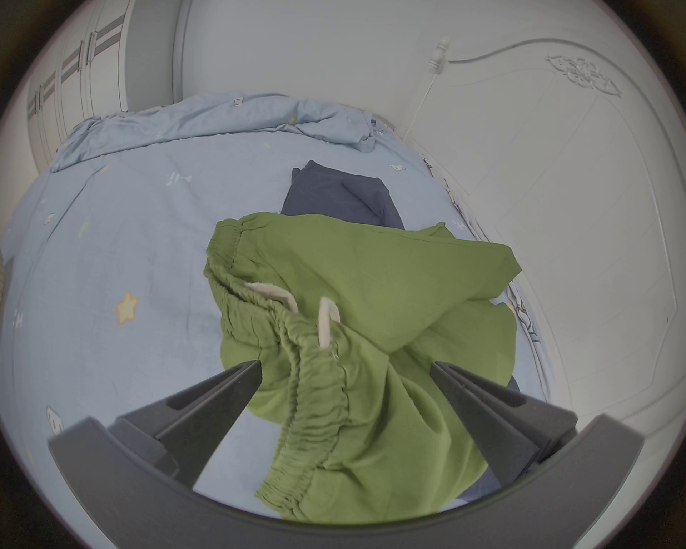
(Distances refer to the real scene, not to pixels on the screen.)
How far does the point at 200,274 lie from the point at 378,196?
29.0cm

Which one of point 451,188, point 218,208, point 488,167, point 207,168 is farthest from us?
point 451,188

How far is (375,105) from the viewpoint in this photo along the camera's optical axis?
1070 millimetres

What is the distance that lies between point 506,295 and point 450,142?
552mm

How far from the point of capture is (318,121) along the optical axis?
470mm

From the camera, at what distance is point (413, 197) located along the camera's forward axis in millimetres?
411

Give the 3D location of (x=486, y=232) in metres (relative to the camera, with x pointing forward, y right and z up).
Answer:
(0.410, 0.382, 0.111)

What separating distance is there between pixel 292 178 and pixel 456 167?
0.541 m

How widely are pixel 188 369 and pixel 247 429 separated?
71 millimetres

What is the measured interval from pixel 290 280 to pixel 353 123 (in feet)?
1.892

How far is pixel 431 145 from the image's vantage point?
621 millimetres

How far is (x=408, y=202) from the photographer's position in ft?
1.273

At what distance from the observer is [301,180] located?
29.8 centimetres

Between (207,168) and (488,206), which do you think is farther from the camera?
(488,206)

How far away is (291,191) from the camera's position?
27.6 centimetres

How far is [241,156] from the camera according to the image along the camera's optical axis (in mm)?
316

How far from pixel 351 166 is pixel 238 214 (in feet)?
0.997

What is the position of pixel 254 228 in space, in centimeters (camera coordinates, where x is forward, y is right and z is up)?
(18.9, -9.7, 5.1)

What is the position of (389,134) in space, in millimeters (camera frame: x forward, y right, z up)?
(723, 220, 651)

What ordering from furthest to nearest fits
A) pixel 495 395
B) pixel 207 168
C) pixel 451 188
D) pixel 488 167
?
pixel 451 188
pixel 488 167
pixel 207 168
pixel 495 395

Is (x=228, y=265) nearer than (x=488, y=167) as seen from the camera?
Yes

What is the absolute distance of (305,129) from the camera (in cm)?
45.8

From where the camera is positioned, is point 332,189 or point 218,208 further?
point 332,189
